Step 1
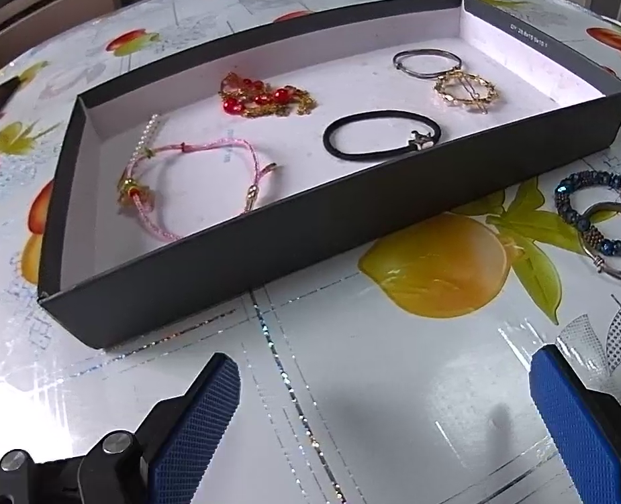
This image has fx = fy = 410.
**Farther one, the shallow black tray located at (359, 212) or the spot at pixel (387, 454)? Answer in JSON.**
{"estimate": "shallow black tray located at (359, 212)"}

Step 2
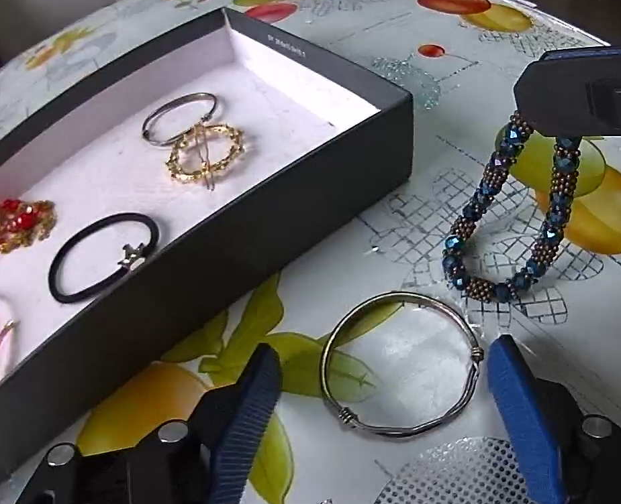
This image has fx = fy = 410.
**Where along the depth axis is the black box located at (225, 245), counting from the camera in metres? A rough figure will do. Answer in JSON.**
{"estimate_m": 0.12}

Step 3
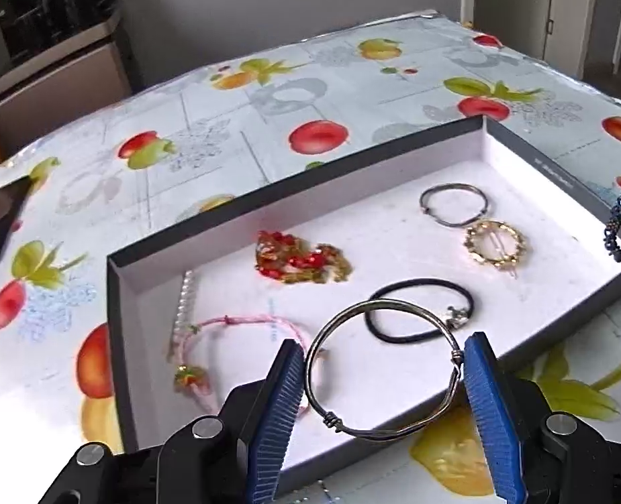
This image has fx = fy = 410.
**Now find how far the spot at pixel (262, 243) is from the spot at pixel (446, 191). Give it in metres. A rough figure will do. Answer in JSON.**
{"estimate_m": 0.14}

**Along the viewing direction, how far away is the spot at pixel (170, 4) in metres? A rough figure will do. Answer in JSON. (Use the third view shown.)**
{"estimate_m": 1.11}

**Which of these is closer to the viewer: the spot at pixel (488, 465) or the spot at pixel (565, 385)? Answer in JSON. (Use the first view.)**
{"estimate": "spot at pixel (565, 385)"}

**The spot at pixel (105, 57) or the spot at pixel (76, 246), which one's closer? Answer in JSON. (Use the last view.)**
{"estimate": "spot at pixel (76, 246)"}

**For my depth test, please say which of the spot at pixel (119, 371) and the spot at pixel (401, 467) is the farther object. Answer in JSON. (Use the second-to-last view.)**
{"estimate": "spot at pixel (119, 371)"}

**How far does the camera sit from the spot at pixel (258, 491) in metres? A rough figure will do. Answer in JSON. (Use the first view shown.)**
{"estimate_m": 0.12}

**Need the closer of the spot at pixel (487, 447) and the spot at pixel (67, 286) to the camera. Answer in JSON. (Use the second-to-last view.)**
{"estimate": "spot at pixel (487, 447)"}

